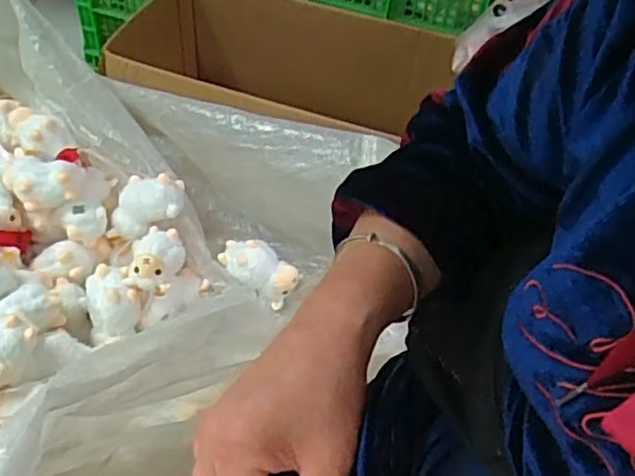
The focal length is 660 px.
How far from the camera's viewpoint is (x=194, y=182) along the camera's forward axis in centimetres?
101.7

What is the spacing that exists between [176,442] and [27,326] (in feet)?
0.734

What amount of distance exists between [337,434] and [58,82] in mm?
797

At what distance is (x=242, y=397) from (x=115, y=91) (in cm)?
77.5

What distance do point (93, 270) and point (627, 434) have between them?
77.8 centimetres

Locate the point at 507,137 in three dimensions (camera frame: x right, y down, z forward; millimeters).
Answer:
(119, -63, 415)

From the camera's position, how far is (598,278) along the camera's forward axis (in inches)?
11.65

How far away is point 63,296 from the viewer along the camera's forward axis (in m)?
0.874

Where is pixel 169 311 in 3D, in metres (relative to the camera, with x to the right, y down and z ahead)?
(-0.205, 0.101, 0.913)

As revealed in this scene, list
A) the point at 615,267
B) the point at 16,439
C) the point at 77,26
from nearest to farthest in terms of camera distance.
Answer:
1. the point at 615,267
2. the point at 16,439
3. the point at 77,26

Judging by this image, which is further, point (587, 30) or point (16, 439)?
point (16, 439)

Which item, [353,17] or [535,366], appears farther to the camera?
[353,17]

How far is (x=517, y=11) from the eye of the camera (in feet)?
3.054

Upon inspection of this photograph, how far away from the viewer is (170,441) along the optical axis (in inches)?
27.27

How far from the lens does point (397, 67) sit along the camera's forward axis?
3.762 feet

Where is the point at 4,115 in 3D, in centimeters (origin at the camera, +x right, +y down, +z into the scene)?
(-47.7, -18.8, 101.1)

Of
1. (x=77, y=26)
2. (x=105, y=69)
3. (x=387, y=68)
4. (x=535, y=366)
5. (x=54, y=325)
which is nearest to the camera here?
(x=535, y=366)

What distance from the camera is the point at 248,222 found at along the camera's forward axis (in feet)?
3.383

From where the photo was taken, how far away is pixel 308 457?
0.324m

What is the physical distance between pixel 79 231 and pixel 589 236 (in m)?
0.766

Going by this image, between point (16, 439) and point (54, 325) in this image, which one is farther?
point (54, 325)

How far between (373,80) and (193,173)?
1.218ft

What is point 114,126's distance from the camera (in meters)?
0.970
